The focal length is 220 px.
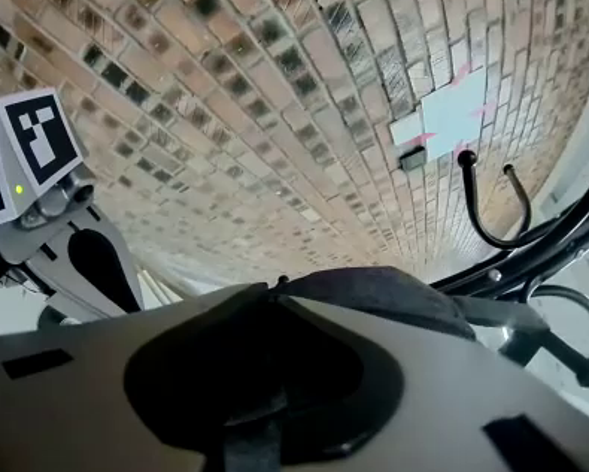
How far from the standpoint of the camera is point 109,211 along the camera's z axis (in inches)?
27.93

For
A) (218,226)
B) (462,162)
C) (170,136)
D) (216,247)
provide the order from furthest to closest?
1. (216,247)
2. (218,226)
3. (170,136)
4. (462,162)

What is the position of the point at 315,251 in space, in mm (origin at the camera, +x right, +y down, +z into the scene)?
(116, 89, 1280)

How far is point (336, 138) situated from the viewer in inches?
21.68

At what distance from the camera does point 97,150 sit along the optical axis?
0.45 m

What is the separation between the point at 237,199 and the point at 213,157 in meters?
0.21

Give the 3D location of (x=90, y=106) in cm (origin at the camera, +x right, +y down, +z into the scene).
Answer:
(-47.1, -26.7, 33.6)

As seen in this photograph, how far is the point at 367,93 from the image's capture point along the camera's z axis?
43.6cm

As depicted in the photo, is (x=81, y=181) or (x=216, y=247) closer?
(x=81, y=181)

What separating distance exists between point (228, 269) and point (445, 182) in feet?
4.10

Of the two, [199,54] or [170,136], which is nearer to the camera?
[199,54]

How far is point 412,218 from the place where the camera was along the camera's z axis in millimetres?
1093

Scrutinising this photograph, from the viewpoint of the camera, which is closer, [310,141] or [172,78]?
[172,78]

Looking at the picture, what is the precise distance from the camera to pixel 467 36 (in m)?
0.31

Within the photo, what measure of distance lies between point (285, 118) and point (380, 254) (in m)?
1.28

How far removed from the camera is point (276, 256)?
1.26 meters

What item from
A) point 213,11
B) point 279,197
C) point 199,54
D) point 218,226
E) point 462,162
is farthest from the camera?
point 218,226

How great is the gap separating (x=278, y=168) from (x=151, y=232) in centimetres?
66.1

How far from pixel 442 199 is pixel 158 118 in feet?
3.81

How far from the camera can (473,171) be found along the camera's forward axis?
0.662 feet

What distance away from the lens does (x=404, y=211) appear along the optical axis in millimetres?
1003

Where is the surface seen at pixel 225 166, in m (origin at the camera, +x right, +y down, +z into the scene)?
(-0.194, -0.191, 0.591)

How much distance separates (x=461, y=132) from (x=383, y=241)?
2.608 feet
